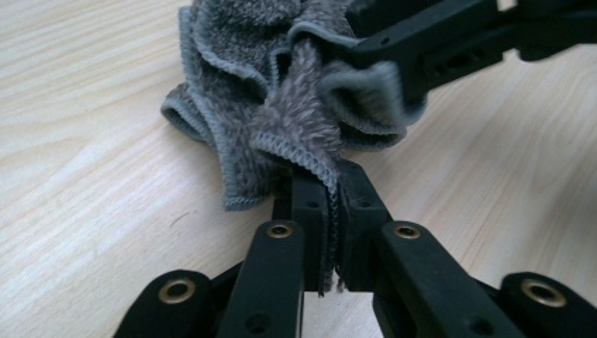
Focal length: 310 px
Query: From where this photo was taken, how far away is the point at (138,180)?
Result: Close to 13.5 cm.
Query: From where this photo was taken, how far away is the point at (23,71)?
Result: Close to 15.2 cm.
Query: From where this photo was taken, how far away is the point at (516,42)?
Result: Close to 8.5 cm.
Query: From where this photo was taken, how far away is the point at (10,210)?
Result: Close to 11.9 cm.
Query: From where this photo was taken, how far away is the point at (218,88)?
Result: Close to 11.3 cm.
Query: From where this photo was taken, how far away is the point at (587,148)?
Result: Close to 20.5 cm.
